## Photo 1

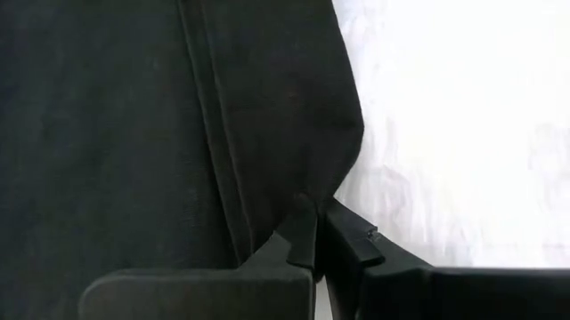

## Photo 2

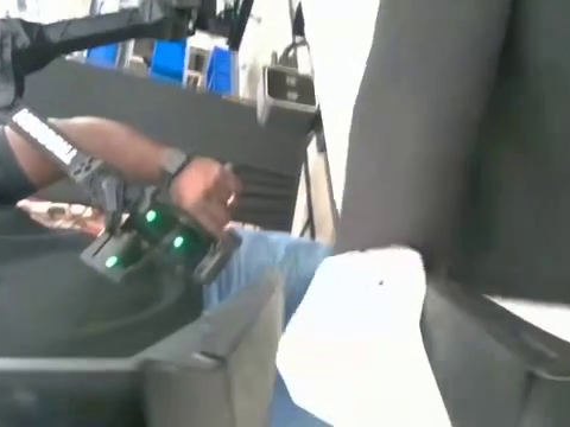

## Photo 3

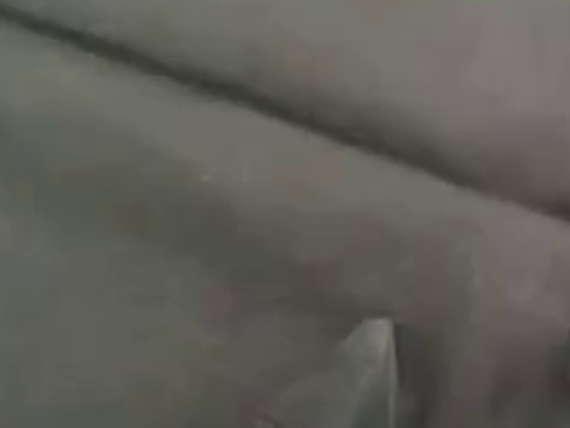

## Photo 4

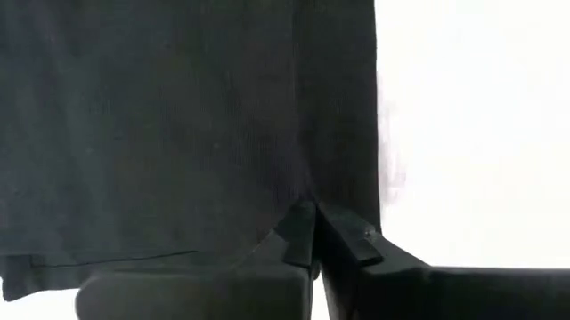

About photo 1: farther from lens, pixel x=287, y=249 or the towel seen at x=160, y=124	the towel seen at x=160, y=124
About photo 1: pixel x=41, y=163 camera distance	14 cm
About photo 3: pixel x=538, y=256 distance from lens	12 cm
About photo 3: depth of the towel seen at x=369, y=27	13 cm
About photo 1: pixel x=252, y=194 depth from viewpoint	12 cm
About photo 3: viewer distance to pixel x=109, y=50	13 cm
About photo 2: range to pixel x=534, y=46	14 cm
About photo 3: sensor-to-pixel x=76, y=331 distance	11 cm
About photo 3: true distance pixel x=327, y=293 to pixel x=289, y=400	4 cm
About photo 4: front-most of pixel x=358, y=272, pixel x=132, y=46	pixel x=358, y=272
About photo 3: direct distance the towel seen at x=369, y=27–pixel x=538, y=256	5 cm
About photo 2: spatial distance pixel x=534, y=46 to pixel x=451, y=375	13 cm
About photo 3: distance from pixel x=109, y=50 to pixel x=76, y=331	5 cm
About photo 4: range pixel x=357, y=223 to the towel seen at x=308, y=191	5 cm
